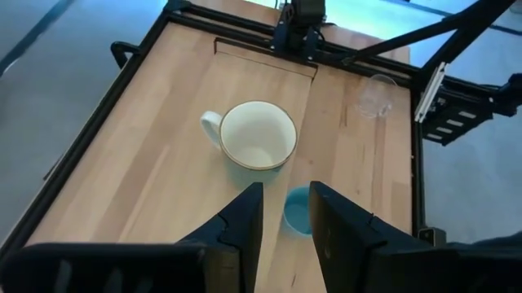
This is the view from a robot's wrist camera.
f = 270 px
How would the gripper need to translate, in its own coordinates, for its tips to touch the blue mug at (x=296, y=211)?
right by 50 mm, down by 222 mm, forward by 328 mm
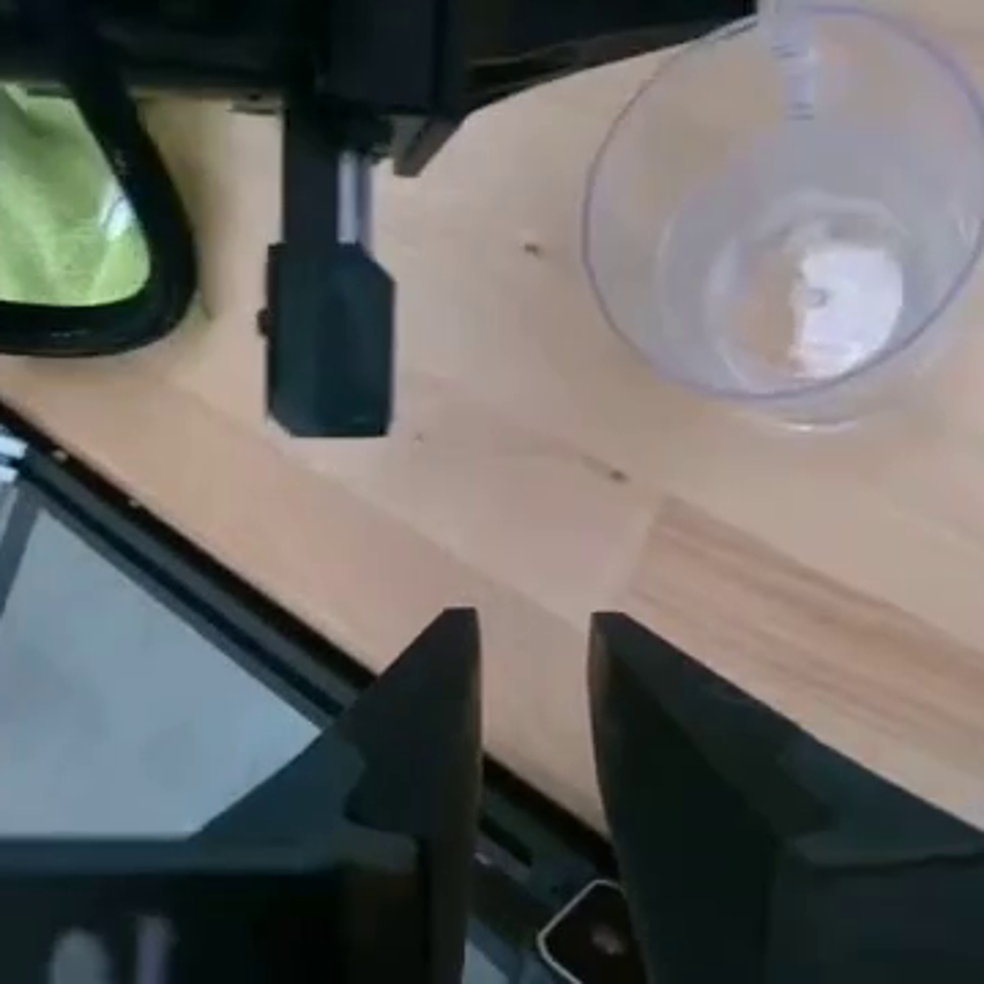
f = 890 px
How would the gripper need to translate, in its own coordinates, for its tips to touch the green cloth at (x=56, y=250)?
left by 175 mm, up by 20 mm, forward by 270 mm
